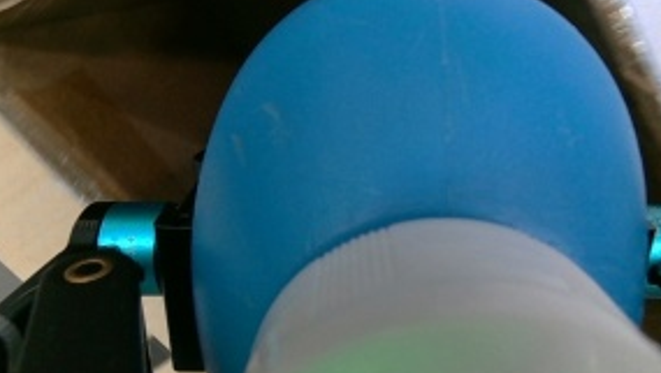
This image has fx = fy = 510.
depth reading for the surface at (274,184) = 8.6 cm
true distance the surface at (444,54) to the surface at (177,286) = 6.5 cm
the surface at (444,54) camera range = 8.4 cm
